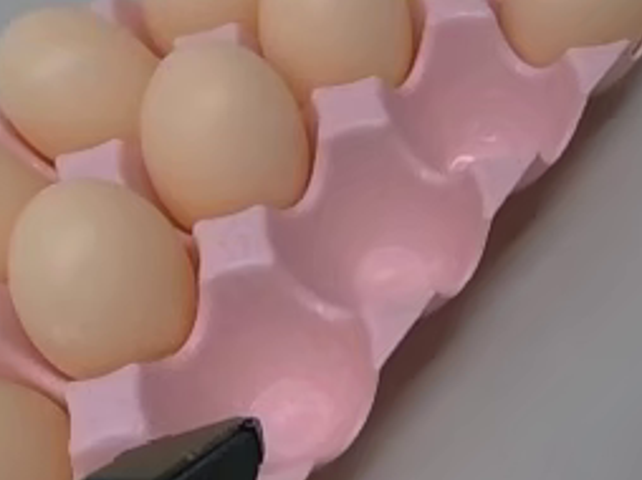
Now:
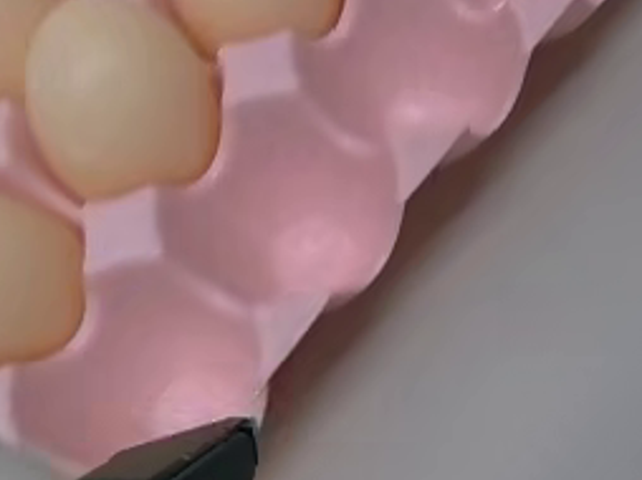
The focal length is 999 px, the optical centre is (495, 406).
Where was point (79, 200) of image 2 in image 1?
[64, 378]
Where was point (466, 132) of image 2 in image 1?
[435, 295]
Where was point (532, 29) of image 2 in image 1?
[492, 192]
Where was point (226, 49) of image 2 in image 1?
[201, 224]
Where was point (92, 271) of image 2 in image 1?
[78, 449]
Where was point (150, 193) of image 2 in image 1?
[133, 368]
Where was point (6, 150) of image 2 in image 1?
out of view
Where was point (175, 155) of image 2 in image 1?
[156, 329]
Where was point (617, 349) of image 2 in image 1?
out of view
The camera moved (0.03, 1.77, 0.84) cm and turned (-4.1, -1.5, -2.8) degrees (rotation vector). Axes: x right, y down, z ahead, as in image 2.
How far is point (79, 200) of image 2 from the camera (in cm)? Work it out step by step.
Match in image 1: (64, 378)
Lens distortion: small
Without the rotation = (64, 378) rotated by (4.1, 1.5, 2.8) degrees = (96, 287)
Parallax in y = 287 - 200 = 87 px
Pixels from centre = 287 - 406 = -119 px
Depth = (focal length · move down - pixels from centre · move ahead) / parallax = (999 · 1.77 - (-119) · 0.84) / 87 = (1768.23 - (-99.96)) / 87 = 1868.19 / 87 = 21.5 cm
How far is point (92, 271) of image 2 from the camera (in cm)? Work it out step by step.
Match in image 1: (78, 449)
Lens distortion: small
Without the rotation = (78, 449) rotated by (4.1, 1.5, 2.8) degrees = (108, 358)
Parallax in y = 358 - 271 = 87 px
Pixels from centre = 358 - 406 = -48 px
Depth = (focal length · move down - pixels from centre · move ahead) / parallax = (999 · 1.77 - (-48) · 0.84) / 87 = (1768.23 - (-40.32)) / 87 = 1808.55 / 87 = 20.8 cm
